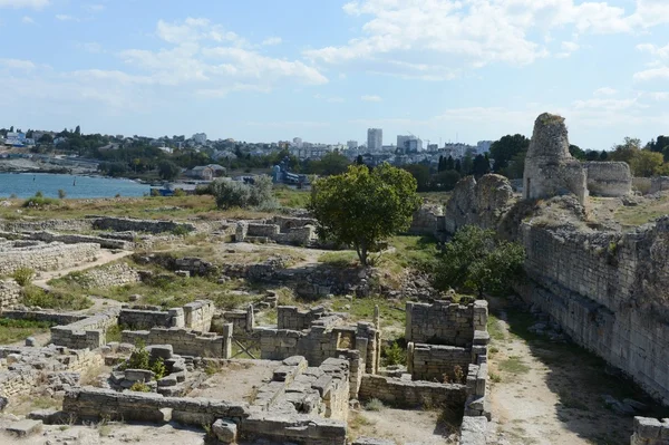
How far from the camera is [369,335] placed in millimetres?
14055

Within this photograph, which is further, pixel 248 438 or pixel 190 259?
pixel 190 259

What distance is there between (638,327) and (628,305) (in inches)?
33.8

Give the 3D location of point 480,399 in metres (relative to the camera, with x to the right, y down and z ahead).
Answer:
(2.42, 2.95, 11.48)

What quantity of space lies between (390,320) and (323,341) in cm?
748

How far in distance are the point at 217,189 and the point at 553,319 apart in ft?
119

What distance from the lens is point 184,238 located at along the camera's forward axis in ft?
113

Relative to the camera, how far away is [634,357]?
14828 mm

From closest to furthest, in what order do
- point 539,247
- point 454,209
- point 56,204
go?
point 539,247 < point 454,209 < point 56,204

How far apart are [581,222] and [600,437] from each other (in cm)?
1487

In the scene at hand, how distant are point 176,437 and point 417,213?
3875 cm

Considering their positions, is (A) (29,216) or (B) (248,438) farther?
(A) (29,216)

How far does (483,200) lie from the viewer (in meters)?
36.0

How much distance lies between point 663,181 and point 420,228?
49.4 feet

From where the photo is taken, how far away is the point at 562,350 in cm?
1748

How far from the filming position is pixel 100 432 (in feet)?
28.6

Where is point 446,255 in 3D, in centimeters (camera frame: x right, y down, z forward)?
(401, 120, 2469)

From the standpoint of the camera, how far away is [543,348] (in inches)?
699

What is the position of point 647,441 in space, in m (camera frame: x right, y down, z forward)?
(4.21, 2.94, 9.28)

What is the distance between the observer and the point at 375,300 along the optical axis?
24.9 metres

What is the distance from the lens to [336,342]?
543 inches

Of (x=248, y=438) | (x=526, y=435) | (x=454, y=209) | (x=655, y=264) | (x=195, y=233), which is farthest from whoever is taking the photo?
(x=454, y=209)

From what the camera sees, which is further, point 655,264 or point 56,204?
point 56,204
